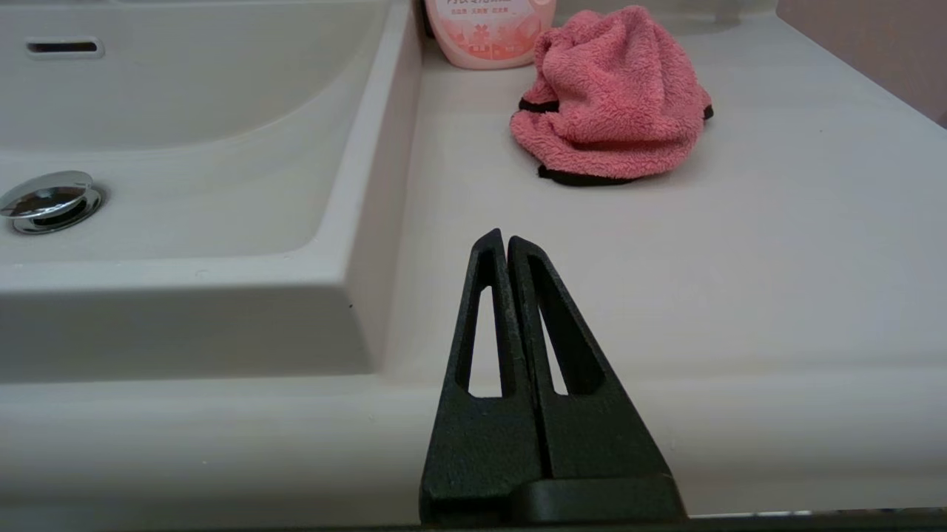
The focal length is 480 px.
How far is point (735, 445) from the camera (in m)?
0.192
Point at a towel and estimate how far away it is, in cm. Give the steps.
Position in the image: (610, 93)
Edge pixels: (526, 151), (686, 54)
Size in the image = sqrt((686 - 526)^2 + (151 - 54)^2) = 187 px
Actual size ≈ 11.9 cm
Depth = focal length * actual size / size in the image = 480 * 11.9 / 187 = 30.5 cm
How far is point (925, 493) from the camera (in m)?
0.197
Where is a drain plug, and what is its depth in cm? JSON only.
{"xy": [47, 200], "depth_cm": 38.4}
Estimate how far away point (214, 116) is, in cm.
41.4
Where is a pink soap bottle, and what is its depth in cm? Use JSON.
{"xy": [487, 29], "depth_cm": 39.5}
